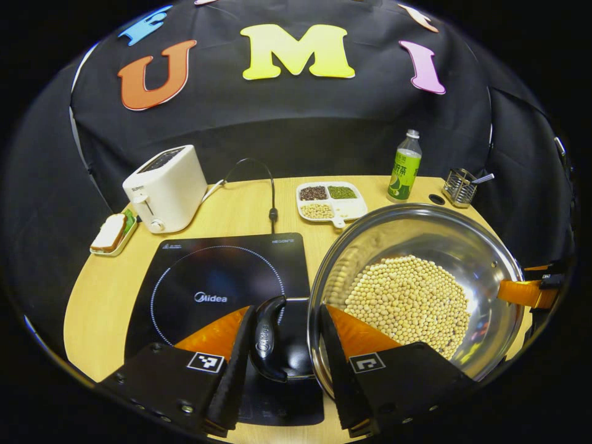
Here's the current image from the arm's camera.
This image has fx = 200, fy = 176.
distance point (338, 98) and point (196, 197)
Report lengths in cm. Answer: Around 51.9 cm, point to point.
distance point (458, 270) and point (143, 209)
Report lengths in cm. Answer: Around 56.1 cm, point to point.
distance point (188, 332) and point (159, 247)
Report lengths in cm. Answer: Around 19.2 cm, point to point.
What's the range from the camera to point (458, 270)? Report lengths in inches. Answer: Looks like 7.5 in.
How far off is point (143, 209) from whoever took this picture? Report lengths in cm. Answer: Approximately 32.1 cm.
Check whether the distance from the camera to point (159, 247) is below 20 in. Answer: Yes
